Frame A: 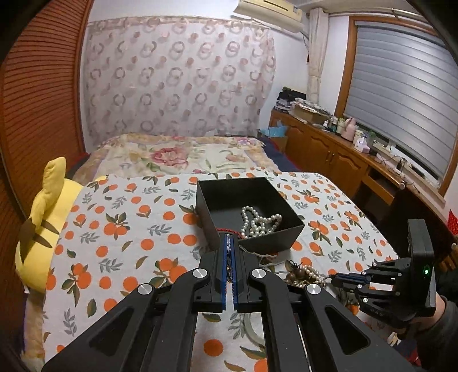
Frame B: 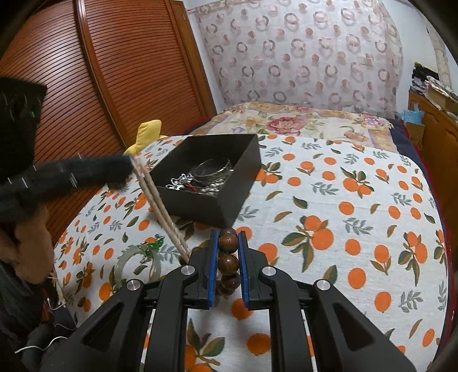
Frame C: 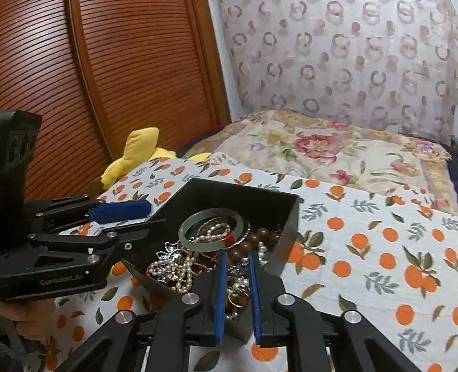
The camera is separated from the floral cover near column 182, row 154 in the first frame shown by 1.118 m.
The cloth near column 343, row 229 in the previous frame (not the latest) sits 0.160 m from the camera.
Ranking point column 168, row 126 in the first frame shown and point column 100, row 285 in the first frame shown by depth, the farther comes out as point column 168, row 126 in the first frame shown.
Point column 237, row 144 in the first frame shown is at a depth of 1.380 m.
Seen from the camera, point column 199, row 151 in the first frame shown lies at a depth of 1.203 m.
